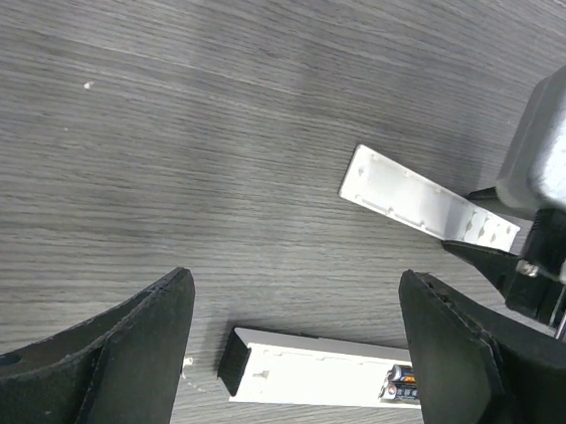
The distance from the camera to the spot at pixel [345, 240] is 23.5 cm.
The camera sees the spot at pixel [360, 272] at a depth of 24.4 cm.
From the lens, the spot at pixel [284, 246] is about 22.0 cm away.
The distance between the lens and the spot at pixel [98, 423] is 7.8 cm.
A string stretched from the spot at pixel [134, 340] to the spot at pixel [360, 272] would measure 16.8 cm.
How much farther the spot at pixel [550, 20] is than the spot at pixel [533, 360] from the camera: 20.5 cm.
The spot at pixel [134, 340] sits 9.5 cm from the camera.
